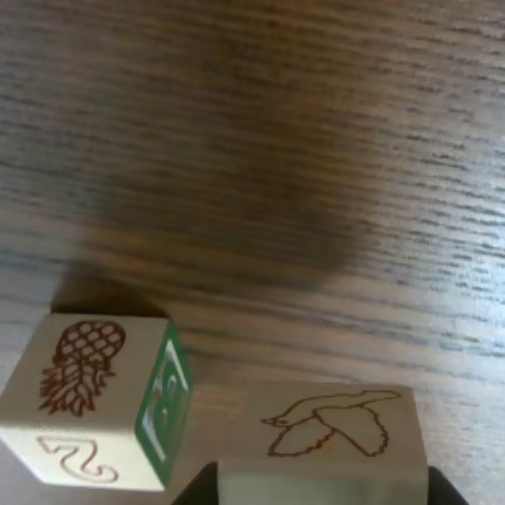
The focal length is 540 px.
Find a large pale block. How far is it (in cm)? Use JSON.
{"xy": [88, 416], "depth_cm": 10.8}
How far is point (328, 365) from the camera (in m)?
0.135
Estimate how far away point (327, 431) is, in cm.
8.6
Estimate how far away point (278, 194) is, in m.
0.099
